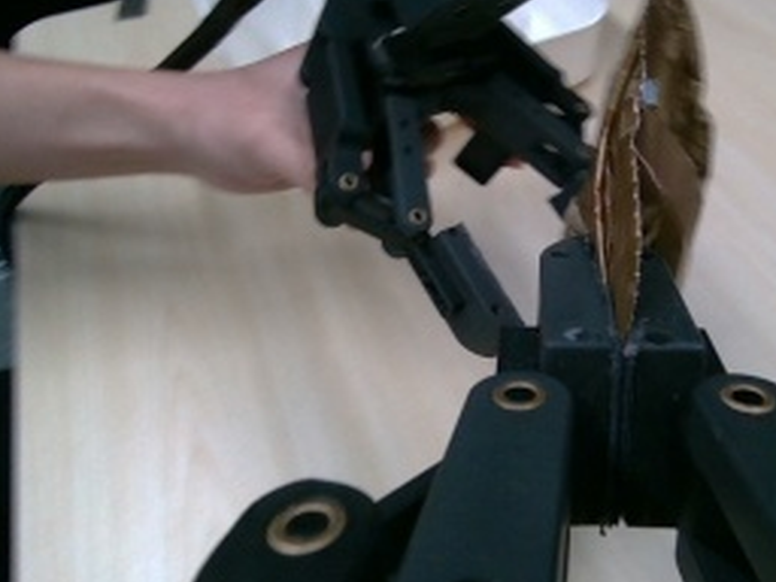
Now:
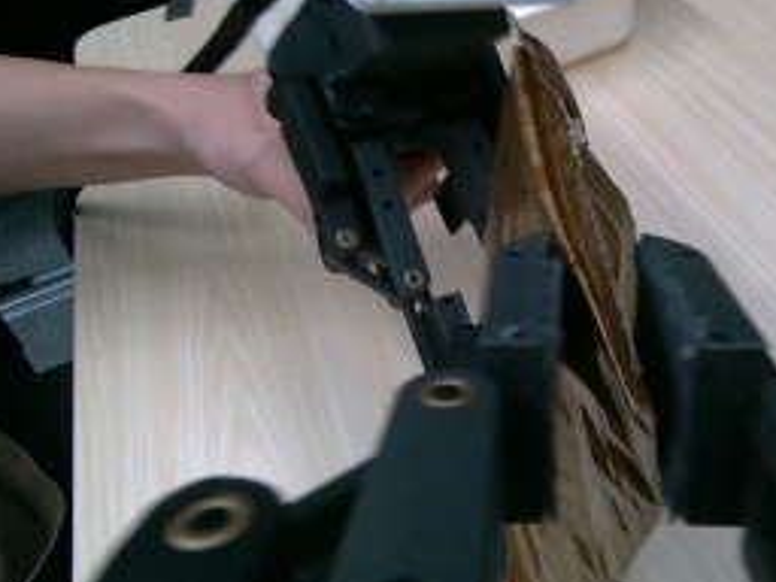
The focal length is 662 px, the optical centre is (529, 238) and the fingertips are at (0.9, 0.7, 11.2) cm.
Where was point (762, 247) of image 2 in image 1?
[709, 293]
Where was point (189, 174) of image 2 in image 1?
[163, 171]
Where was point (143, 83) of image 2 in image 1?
[124, 78]
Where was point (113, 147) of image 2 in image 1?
[89, 141]
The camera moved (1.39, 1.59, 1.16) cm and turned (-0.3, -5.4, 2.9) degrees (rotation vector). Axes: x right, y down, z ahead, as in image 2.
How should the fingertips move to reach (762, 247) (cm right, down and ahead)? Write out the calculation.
Same point in image 1: (709, 293)
Lens distortion: small
Corrected for the turn = (709, 293) rotated by (0.3, 5.4, -2.9) degrees = (780, 280)
Disparity in y = 280 − 247 = 33 px
Pixels from centre = 280 − 238 = 42 px
Depth = (focal length × move down − pixels from centre × move ahead) / disparity = (662 × 1.59 − 42 × 1.16) / 33 = (1052.58 − 48.72) / 33 = 1003.86 / 33 = 30.4 cm
Right of the camera = (x − centre x) × depth / focal length = (762 − 529) × 30.4 / 662 = 10.7 cm
Down from the camera = (y − centre y) × depth / focal length = (247 − 238) × 30.4 / 662 = 0.4 cm
Offset = (right, down, depth) − fingertips = (10.7, 0.4, 30.4) − (0.9, 0.7, 11.2) = (9.8, -0.3, 19.2) cm
Would the fingertips close on that exact spot? no
